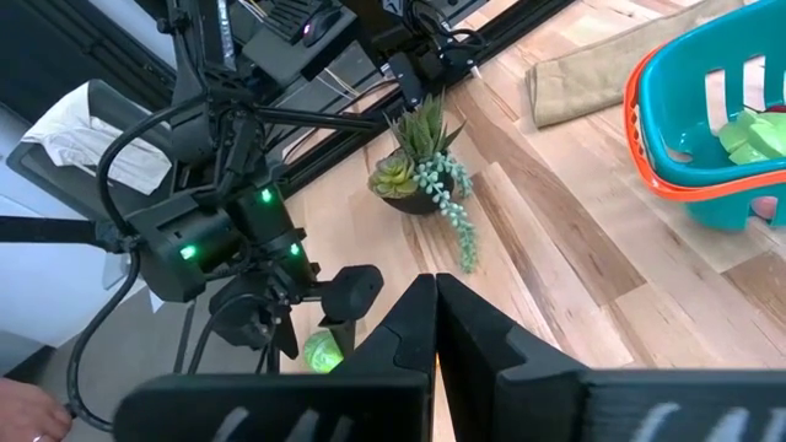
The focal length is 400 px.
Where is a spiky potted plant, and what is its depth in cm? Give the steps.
Pixel: (415, 177)
Edges: (371, 190), (471, 182)
Size in the image = √((471 − 371)² + (190 − 182)²) = 100 px
Real size ≈ 12.0 cm
Depth = focal length × real size / size in the image = 400 × 12.0 / 100 = 48.0 cm
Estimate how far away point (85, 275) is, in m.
2.922
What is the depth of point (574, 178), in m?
0.429
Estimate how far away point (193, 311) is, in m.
2.477
